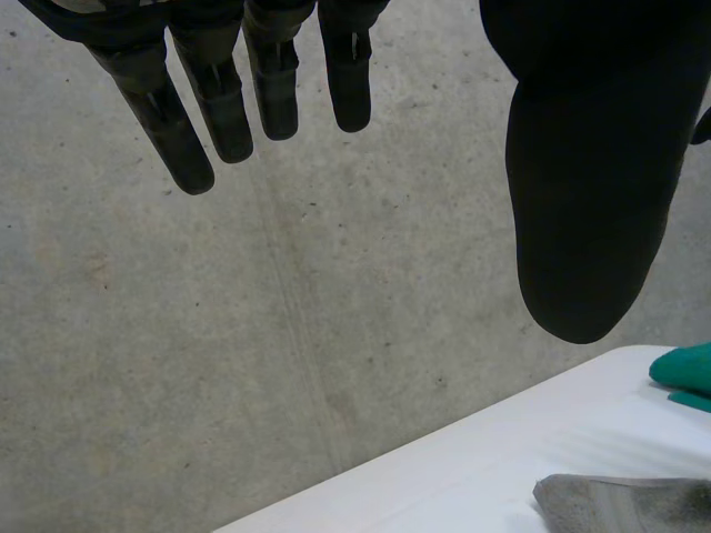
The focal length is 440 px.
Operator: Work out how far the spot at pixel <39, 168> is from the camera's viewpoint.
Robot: About 58.9 centimeters.
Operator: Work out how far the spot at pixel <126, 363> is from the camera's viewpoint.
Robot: About 60.4 centimeters.
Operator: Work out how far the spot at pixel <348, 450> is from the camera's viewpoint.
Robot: About 69.7 centimeters.
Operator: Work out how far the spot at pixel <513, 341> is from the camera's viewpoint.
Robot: About 82.1 centimeters.
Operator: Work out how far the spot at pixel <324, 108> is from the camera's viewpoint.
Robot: About 73.8 centimeters.
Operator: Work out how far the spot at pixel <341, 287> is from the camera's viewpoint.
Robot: About 71.9 centimeters.
